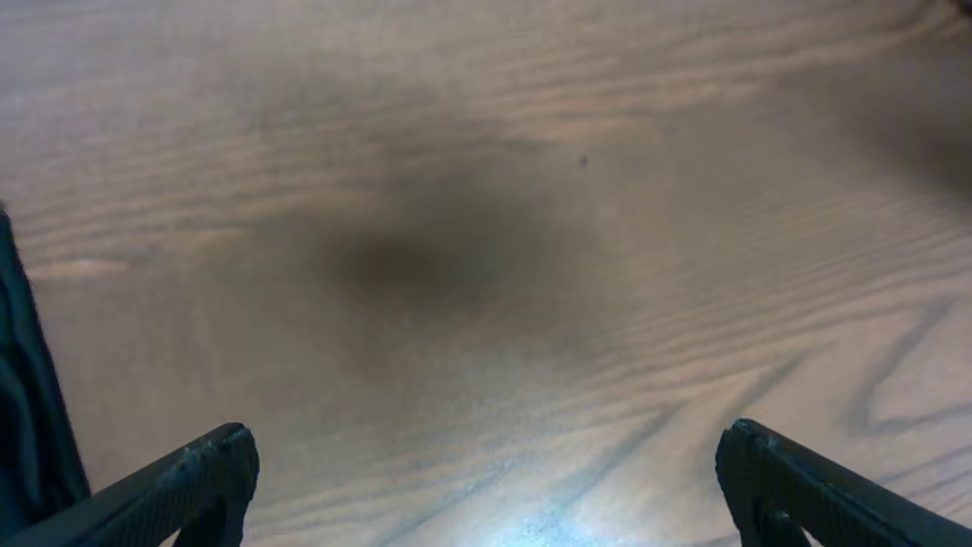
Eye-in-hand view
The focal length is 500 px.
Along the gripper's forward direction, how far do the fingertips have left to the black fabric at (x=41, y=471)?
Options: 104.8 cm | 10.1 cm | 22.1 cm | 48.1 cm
10.1 cm

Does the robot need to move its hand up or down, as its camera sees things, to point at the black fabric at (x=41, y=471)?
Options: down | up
down

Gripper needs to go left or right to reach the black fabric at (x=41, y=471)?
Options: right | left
left

